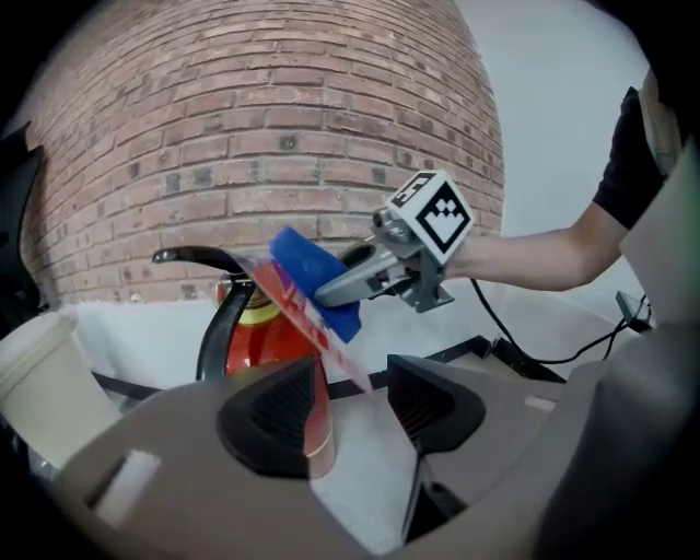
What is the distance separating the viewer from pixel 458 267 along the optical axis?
7.11 inches

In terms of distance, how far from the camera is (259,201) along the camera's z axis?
0.295 metres

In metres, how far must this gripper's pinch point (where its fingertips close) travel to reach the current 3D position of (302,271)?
0.106

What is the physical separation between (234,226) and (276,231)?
8.9cm

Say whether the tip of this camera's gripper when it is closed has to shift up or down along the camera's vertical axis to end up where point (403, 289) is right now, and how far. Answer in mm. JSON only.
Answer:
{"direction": "up", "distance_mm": 38}

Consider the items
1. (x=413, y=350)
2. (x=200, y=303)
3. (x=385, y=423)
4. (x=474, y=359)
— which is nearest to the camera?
(x=200, y=303)

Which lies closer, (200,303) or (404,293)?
(404,293)

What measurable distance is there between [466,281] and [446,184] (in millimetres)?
538

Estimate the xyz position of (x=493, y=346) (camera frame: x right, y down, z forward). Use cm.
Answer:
(61.1, 29.0, 52.9)

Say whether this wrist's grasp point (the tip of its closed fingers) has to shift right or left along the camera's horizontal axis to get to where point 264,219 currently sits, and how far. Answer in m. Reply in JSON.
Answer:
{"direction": "left", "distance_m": 0.179}

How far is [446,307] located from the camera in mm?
507

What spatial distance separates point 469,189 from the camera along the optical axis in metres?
0.431

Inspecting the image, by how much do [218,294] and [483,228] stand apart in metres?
0.748

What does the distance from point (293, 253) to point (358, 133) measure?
33.2 cm

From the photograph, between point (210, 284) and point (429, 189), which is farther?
point (210, 284)

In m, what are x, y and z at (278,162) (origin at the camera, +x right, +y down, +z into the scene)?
(-0.140, -0.232, 0.280)

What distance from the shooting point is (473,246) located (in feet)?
0.548

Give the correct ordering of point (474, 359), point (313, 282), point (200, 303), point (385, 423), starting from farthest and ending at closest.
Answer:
point (474, 359) → point (385, 423) → point (200, 303) → point (313, 282)

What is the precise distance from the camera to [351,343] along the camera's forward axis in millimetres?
423

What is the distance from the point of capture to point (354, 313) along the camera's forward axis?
21.1 cm

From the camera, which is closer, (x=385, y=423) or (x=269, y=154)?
(x=269, y=154)

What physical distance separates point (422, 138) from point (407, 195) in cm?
36.5

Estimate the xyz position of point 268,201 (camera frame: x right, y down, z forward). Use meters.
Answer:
(-0.161, -0.153, 0.300)

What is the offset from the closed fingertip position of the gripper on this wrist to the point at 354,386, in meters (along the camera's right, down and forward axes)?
(0.013, 0.275, 0.330)

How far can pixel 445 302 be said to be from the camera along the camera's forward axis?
0.670ft

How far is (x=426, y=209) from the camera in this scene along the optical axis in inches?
5.15

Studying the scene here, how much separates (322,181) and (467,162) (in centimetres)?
47.7
